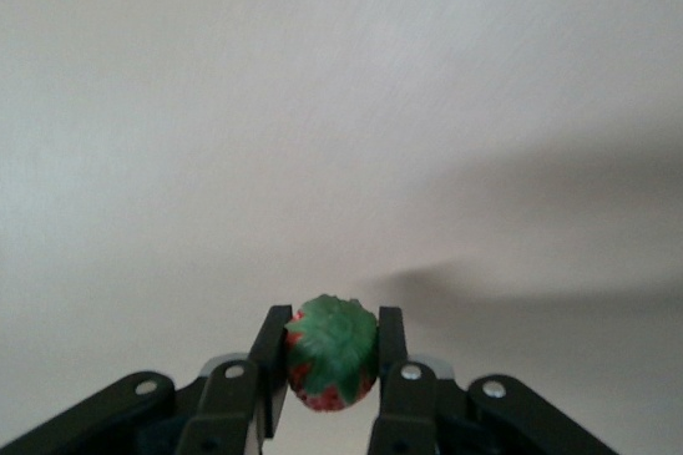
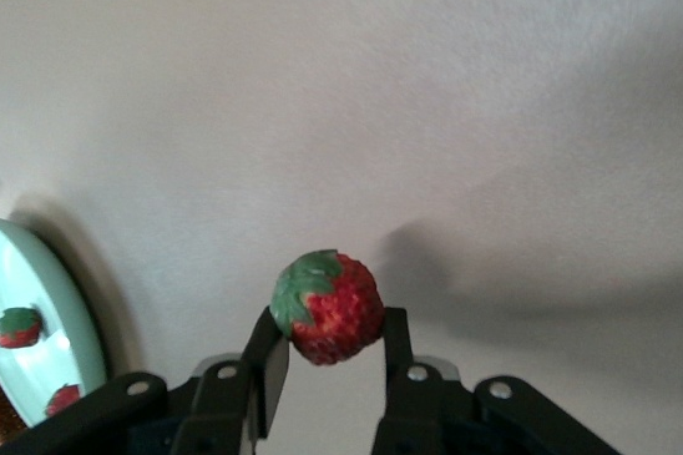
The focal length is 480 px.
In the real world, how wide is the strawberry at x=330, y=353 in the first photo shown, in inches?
A grasp on the strawberry at x=330, y=353 in the first photo shown requires a jaw opening of about 1 inch.
